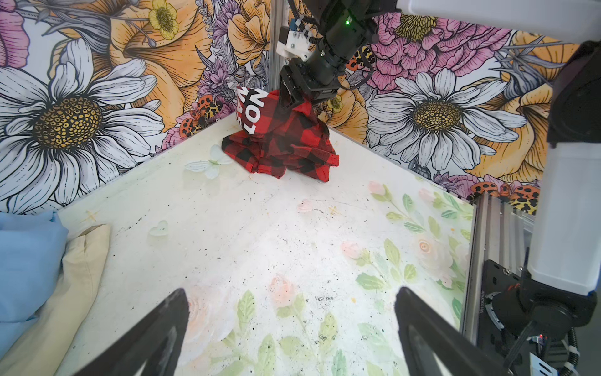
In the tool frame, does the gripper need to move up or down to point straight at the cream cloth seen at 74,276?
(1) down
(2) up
1

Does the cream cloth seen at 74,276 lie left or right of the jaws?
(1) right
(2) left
2

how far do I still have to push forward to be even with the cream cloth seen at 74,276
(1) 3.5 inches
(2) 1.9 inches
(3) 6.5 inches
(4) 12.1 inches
3

